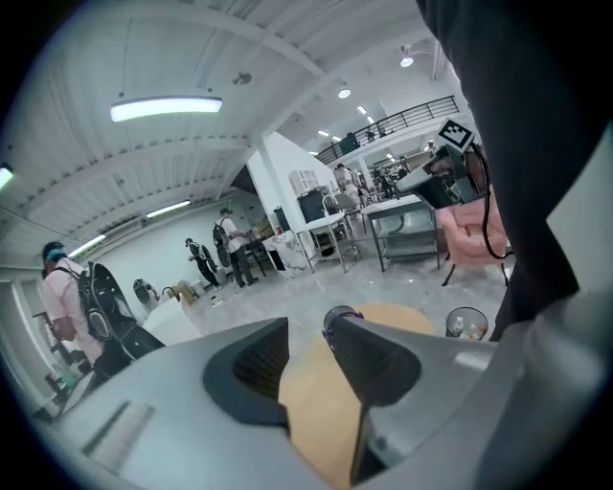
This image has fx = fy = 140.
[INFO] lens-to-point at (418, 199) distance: 1.18 metres.
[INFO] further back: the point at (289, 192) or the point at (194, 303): The point at (194, 303).
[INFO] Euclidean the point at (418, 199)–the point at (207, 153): 3.60 metres.
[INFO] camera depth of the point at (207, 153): 2.26 metres.
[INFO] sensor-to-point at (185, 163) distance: 2.13 metres.
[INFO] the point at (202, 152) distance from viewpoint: 2.10 metres.
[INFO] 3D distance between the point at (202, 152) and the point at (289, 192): 1.92 metres.
